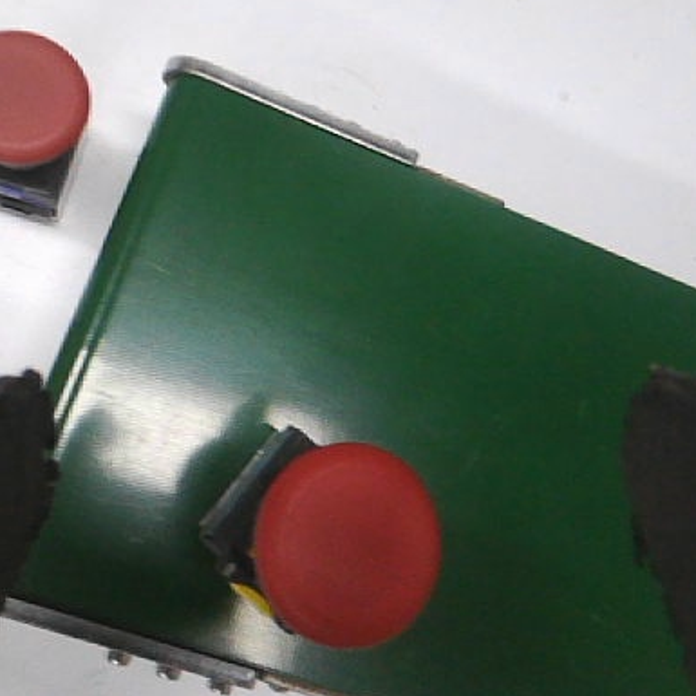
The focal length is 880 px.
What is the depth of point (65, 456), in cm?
23.4
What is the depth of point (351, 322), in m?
0.26
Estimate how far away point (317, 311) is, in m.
0.26
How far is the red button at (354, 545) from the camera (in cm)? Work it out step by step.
Physical size ≈ 3.6 cm
Edges: (255, 545), (440, 545)
Size in the image = 440 - 255 = 185 px
Depth = focal length · physical size / size in the image = 880 · 3.6 / 185 = 17.1 cm
